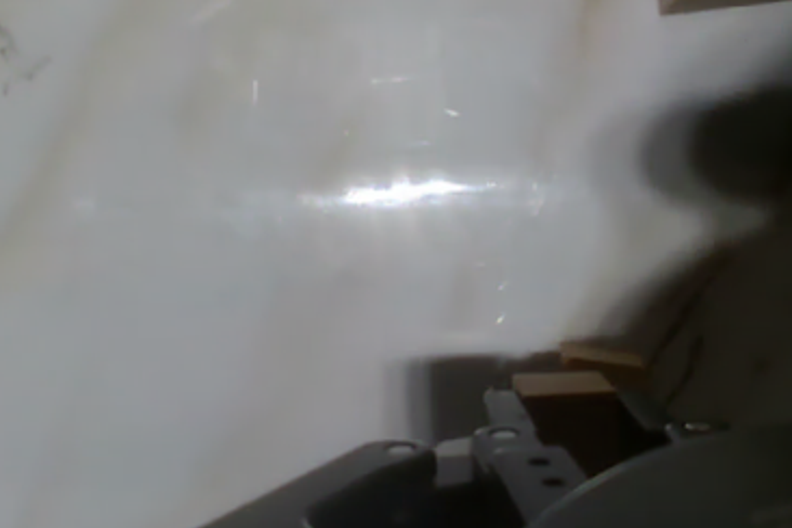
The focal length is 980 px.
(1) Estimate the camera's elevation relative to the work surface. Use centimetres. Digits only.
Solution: 24.7
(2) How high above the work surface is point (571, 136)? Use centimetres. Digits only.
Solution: 0.0
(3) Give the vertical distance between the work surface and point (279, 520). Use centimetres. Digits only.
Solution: 13.9
